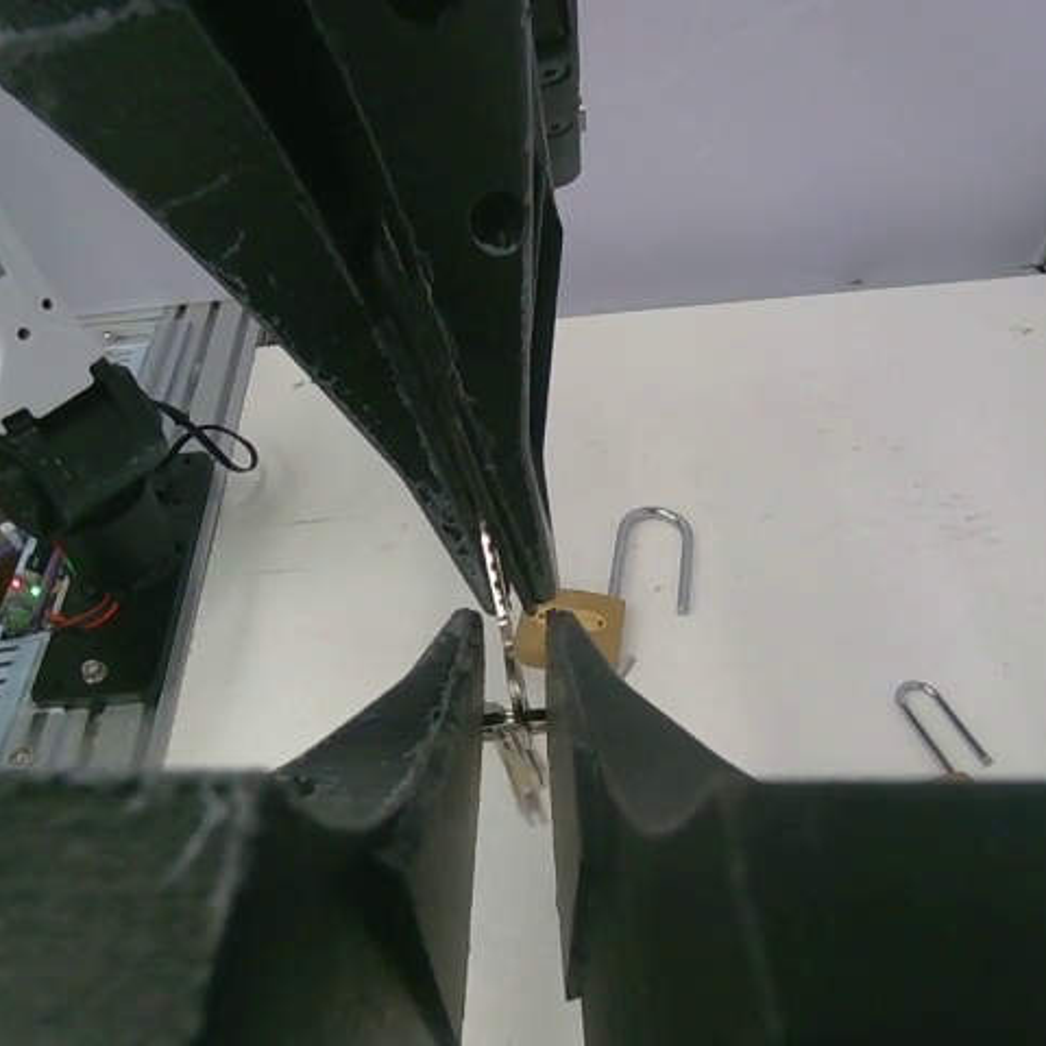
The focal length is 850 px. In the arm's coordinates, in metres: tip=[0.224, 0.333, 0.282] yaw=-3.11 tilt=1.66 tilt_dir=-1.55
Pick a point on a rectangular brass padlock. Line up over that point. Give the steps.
Rectangular brass padlock: pixel (600, 611)
Going straight down, the gripper lands at: (557, 1036)
Offset right in the picture ≈ 0.029 m
Offset up in the picture ≈ 0.204 m
Picture right, in the arm's axes = (cos(yaw), sin(yaw)) = (cos(-3.11), sin(-3.11)) = (-1.000, -0.032)
Picture up, in the arm's axes = (-sin(yaw), cos(yaw)) = (0.032, -1.000)
Move = offset right · picture right + offset up · picture up = 0.029 · (-1.000, -0.032) + 0.204 · (0.032, -1.000) = (-0.022, -0.205) m
New position = tip + move = (0.224, 0.333) + (-0.022, -0.205) = (0.202, 0.128) m
Distance to move = √((-0.022)² + (-0.205)²) = 0.206 m
Lined up before moving (within 0.02 m)? 0.206 ≥ 0.02, so no
